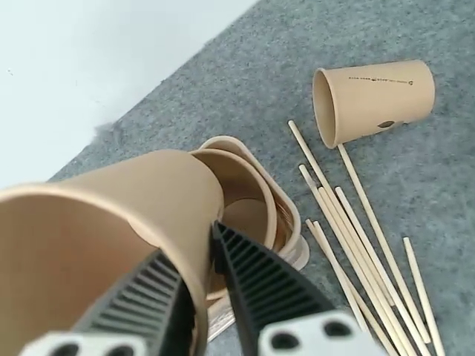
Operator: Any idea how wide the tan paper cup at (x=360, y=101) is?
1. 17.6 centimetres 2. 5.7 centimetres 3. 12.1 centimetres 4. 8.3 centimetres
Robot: 2
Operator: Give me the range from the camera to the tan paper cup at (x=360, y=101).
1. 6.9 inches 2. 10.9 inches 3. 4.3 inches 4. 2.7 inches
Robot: 2
